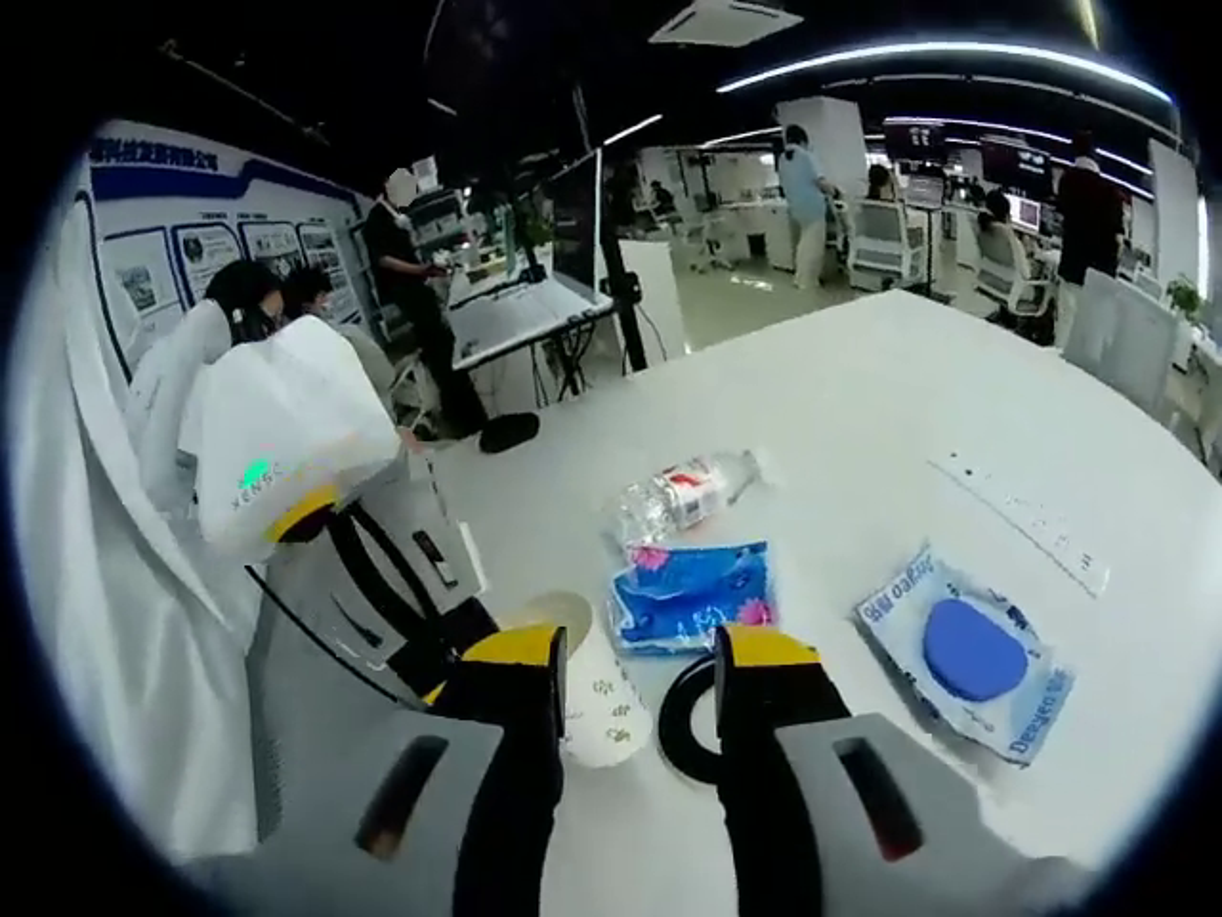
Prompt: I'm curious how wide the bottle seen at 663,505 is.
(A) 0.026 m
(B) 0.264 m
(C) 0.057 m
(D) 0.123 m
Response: C

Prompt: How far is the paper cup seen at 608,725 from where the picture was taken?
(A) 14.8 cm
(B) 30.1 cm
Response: A

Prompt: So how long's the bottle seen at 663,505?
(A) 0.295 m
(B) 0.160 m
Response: B

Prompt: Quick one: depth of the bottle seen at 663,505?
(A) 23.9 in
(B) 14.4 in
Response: B

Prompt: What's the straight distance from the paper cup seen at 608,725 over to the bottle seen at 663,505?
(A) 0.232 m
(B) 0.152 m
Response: A

